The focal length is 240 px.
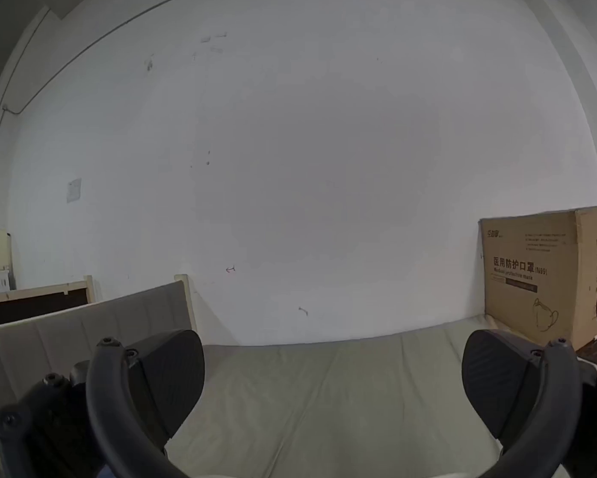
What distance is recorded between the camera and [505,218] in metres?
0.775

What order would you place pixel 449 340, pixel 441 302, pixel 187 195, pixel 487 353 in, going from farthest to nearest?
pixel 187 195 → pixel 441 302 → pixel 449 340 → pixel 487 353

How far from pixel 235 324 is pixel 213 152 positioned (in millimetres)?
876

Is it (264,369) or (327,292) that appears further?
(327,292)

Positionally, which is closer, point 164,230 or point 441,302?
point 441,302

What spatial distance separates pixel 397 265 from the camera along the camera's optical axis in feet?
3.455

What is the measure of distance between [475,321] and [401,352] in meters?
0.444

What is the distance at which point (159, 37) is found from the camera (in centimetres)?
123.0

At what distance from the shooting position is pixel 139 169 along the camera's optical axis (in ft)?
4.046

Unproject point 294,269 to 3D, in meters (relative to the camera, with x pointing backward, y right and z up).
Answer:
(-1.123, -0.018, -0.143)

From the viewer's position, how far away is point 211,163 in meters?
1.173

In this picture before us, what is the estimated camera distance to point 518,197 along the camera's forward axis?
3.053 feet

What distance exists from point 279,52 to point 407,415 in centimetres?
170.0

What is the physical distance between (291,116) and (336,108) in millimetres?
232

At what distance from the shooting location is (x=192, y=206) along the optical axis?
1.191 metres

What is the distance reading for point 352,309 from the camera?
108.6cm

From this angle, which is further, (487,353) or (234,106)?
(234,106)

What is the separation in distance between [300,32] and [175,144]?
0.980 metres

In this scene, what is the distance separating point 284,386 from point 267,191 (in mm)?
831

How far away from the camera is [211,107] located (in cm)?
117.4

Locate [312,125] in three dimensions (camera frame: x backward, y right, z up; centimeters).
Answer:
(-109.6, 5.9, 55.0)

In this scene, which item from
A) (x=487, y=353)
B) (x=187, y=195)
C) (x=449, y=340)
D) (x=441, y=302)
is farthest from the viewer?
(x=187, y=195)

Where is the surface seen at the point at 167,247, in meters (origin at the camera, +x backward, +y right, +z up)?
(-1.214, -0.714, -0.053)
